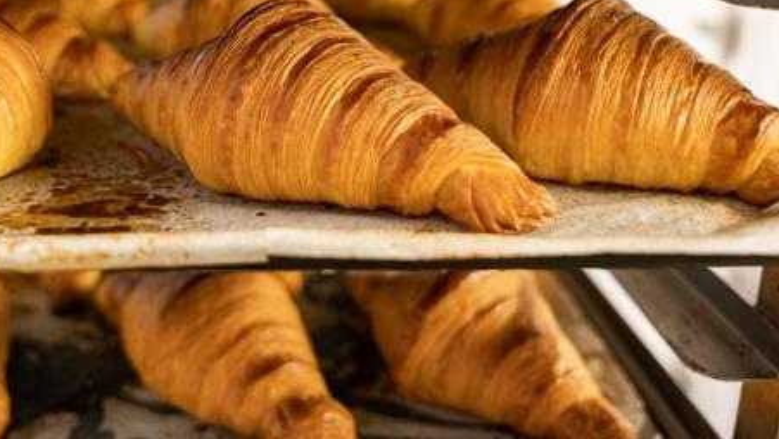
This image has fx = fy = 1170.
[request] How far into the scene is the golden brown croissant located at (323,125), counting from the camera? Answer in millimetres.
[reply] 373 mm.
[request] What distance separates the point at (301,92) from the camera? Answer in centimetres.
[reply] 37.5 cm.
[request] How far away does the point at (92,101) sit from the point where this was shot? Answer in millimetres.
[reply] 513 mm.
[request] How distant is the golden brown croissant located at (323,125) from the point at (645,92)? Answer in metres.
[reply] 0.106 m.
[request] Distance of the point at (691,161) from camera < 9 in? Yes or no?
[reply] No.
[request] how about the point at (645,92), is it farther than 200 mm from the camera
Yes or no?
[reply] Yes.
